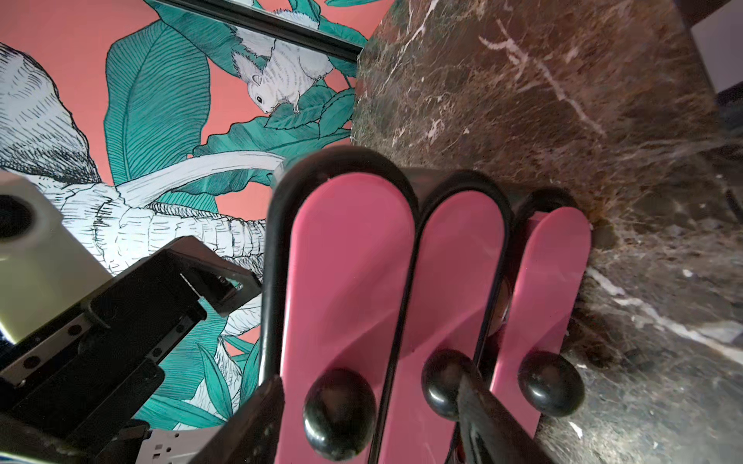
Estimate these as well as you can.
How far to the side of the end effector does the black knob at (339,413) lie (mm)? 12 millimetres left
